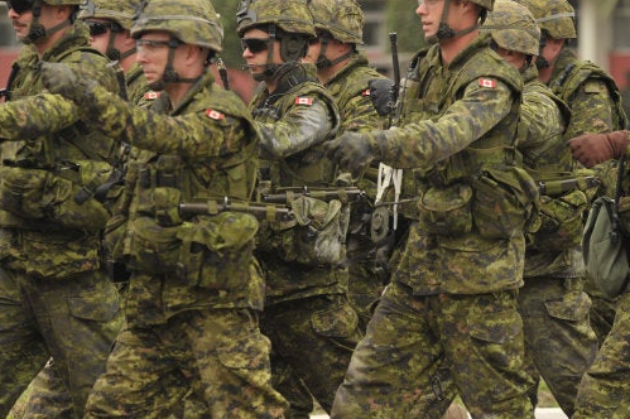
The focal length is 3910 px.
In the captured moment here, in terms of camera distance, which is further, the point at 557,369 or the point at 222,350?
the point at 557,369

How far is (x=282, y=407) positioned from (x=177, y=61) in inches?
56.2

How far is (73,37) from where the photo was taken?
17457 mm

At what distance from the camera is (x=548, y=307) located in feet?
61.0

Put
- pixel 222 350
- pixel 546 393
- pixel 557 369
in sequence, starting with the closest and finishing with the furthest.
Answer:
1. pixel 222 350
2. pixel 557 369
3. pixel 546 393

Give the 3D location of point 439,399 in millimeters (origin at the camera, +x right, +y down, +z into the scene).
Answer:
(552, 840, 17282)

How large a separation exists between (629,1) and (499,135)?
53.3 metres

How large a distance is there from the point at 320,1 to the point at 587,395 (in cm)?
455

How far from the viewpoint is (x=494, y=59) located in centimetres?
1581

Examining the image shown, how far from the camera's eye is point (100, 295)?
17509 mm

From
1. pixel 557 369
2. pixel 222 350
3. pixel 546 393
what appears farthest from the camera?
pixel 546 393

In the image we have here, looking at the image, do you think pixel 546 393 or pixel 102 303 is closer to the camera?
pixel 102 303

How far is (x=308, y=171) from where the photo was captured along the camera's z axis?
59.6 ft

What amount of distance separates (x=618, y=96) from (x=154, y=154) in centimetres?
520

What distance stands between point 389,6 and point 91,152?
4731 cm

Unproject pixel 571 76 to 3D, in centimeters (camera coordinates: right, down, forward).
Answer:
(129, -67, 1971)

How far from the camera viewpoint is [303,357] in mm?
18113

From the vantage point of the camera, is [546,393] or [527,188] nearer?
[527,188]

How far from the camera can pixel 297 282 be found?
59.1 ft

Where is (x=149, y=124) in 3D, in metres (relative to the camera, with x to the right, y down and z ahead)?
(-0.62, -0.32, 14.61)

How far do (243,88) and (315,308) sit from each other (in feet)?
164

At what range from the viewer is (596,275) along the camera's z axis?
17728 millimetres

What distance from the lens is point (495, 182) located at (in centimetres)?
1585
